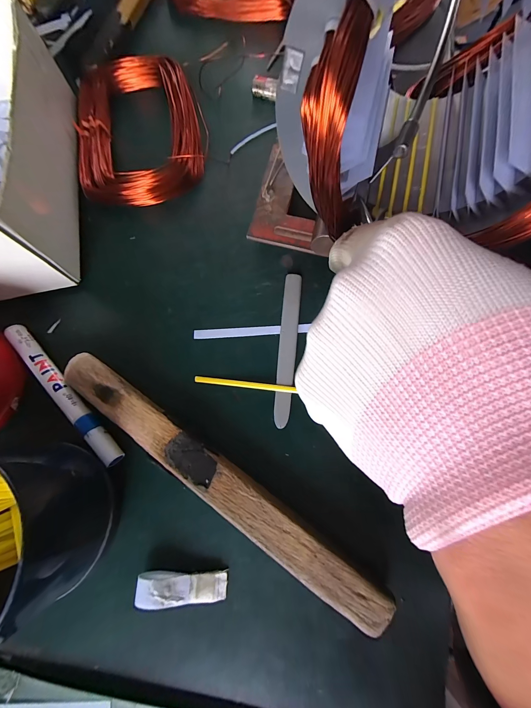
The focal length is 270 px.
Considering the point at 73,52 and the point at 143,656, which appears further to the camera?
the point at 73,52

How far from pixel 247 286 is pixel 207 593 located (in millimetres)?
235

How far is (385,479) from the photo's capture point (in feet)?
0.32

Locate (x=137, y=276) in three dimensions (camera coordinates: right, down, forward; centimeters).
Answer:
(-11.8, -7.1, 24.8)

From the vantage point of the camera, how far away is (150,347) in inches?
8.99

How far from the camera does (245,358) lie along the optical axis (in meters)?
0.23

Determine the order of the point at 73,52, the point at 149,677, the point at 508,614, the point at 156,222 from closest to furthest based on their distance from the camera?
the point at 508,614 → the point at 149,677 → the point at 156,222 → the point at 73,52

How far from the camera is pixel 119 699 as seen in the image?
0.17m

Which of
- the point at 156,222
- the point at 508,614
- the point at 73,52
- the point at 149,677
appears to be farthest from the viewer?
the point at 73,52

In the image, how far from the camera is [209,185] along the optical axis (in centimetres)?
27.1

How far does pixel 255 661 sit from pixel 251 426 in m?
0.15

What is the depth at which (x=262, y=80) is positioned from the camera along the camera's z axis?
0.947ft

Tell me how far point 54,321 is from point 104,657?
0.820 ft

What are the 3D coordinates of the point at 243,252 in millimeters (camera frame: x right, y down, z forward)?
(-21, -96, 253)

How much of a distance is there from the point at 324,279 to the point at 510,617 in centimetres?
22.0

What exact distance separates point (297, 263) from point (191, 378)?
13.9 cm

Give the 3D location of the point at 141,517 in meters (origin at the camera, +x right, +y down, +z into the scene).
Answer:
(-0.092, 0.122, 0.200)

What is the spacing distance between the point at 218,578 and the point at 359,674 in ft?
0.35

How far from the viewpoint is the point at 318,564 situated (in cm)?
17.0

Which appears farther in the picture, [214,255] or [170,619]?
[214,255]

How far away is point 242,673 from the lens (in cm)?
17.9

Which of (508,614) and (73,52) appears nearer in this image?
(508,614)

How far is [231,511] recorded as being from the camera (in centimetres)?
17.9
